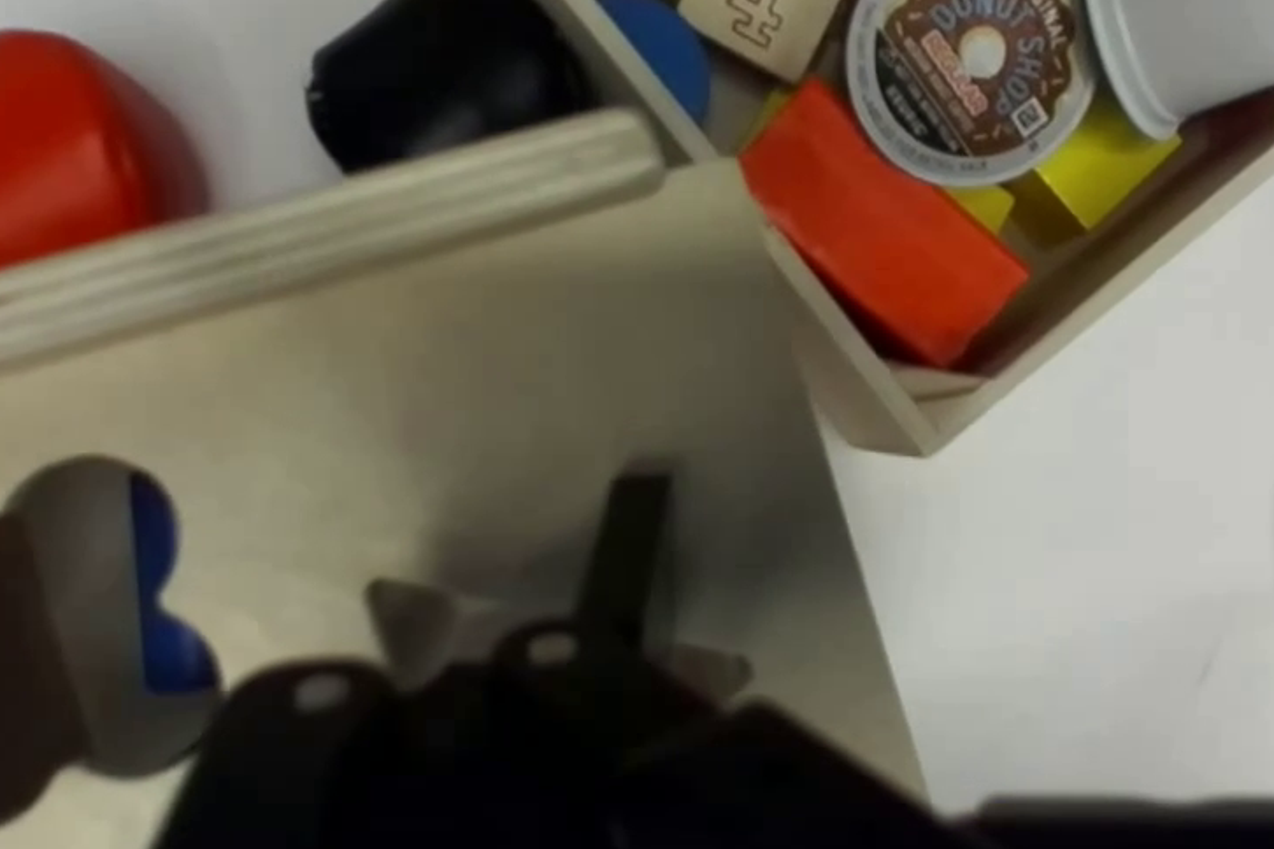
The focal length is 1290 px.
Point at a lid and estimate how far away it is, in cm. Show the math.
Location: (969, 46)
Endpoints: (848, 74), (1085, 34)
Size in the image = √((1085 - 848)² + (74 - 34)²) = 240 px
True size ≈ 4.6 cm
Distance from the camera = focal length · true size / size in the image = 1290 · 4.6 / 240 = 24.7 cm
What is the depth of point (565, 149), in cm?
15.0
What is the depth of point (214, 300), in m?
0.146
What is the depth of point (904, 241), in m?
0.253
